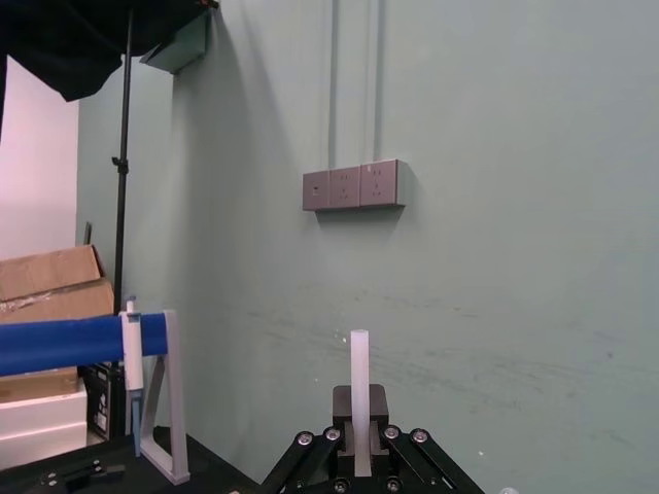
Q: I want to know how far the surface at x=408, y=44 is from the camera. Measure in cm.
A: About 79 cm.
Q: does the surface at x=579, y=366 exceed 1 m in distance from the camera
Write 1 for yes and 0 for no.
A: 0
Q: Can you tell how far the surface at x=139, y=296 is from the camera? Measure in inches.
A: About 65 in.
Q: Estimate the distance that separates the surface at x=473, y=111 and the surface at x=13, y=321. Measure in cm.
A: About 172 cm.
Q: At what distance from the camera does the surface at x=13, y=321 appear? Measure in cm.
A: About 150 cm.
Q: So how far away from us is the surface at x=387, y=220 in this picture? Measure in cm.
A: About 82 cm.
